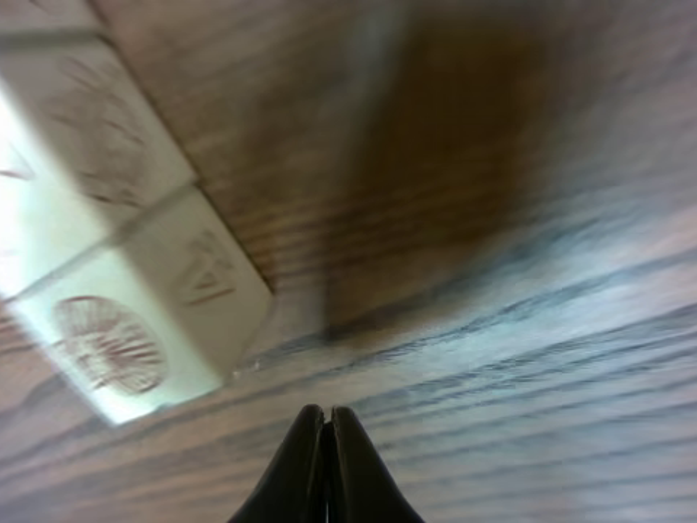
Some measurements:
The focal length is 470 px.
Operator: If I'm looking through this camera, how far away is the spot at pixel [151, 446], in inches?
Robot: 5.5 in
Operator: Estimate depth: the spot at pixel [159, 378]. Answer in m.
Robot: 0.078 m
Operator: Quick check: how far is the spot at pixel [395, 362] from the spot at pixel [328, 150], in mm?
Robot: 50 mm
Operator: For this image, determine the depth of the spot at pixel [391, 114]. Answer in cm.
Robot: 8.2 cm
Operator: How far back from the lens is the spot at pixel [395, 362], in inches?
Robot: 4.2 in
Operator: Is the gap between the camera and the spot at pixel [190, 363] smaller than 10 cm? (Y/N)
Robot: Y
